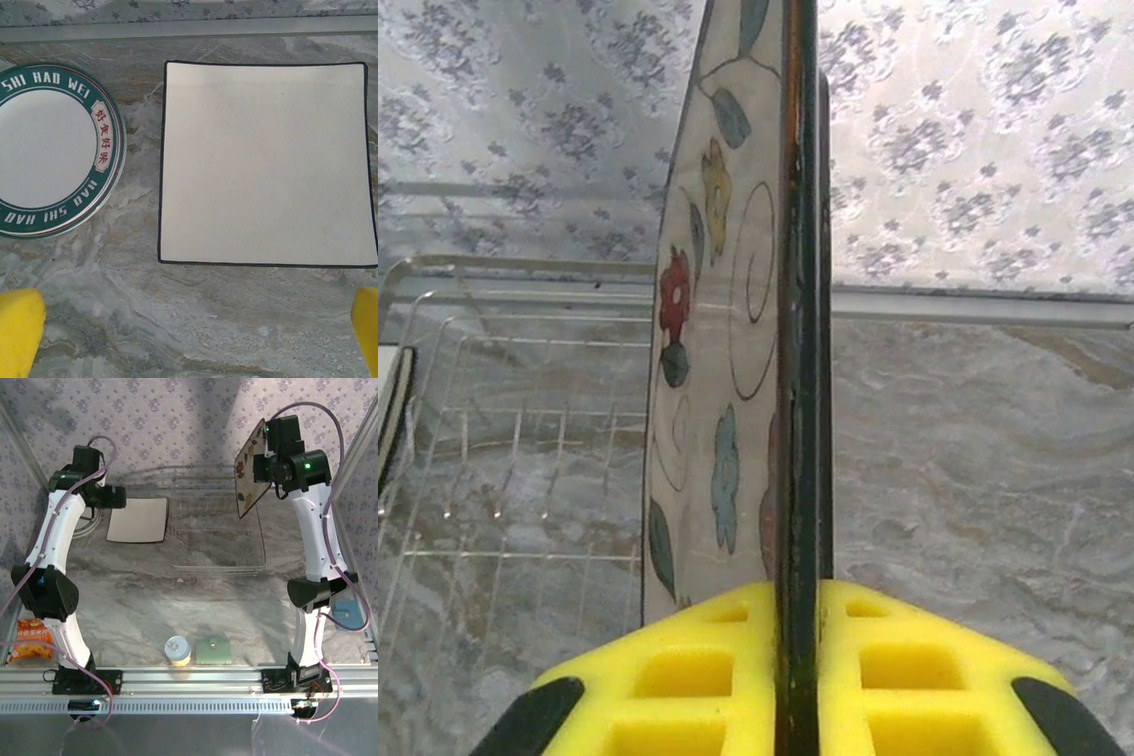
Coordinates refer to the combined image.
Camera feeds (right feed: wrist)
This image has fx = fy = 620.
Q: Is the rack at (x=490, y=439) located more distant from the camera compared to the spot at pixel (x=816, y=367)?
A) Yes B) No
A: A
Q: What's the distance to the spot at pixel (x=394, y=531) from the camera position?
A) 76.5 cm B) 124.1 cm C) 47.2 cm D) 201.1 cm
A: C
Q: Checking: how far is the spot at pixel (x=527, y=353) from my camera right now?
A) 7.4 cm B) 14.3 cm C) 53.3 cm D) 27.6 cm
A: C
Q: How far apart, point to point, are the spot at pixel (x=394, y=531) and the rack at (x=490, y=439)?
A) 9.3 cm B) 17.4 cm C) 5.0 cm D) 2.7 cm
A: A
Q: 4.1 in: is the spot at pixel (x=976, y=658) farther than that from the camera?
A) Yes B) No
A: B
